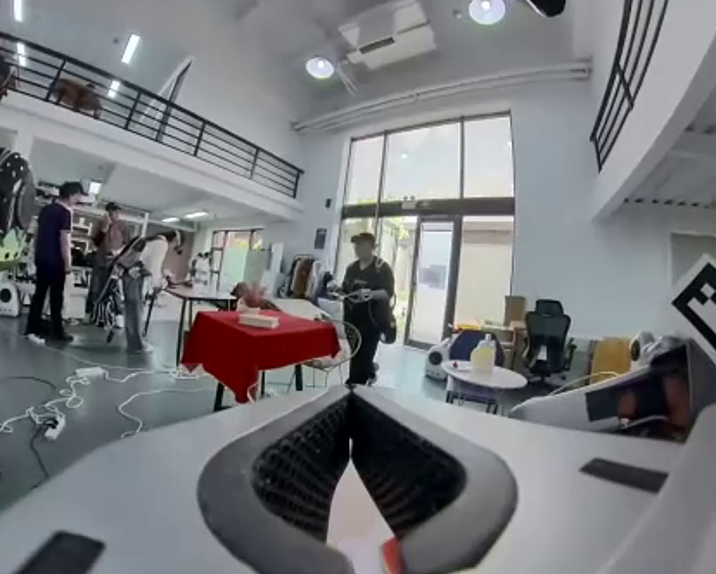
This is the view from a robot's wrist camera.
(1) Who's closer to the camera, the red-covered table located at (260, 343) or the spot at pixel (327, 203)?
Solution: red-covered table located at (260, 343)
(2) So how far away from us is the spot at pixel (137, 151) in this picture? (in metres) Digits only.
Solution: 2.847
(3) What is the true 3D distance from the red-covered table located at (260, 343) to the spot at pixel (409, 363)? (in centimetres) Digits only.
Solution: 284.7
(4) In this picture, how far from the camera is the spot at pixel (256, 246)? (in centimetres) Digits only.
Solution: 648.0
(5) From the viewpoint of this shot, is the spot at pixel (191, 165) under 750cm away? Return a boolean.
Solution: true
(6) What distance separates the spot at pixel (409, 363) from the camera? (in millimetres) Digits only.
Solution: 3754
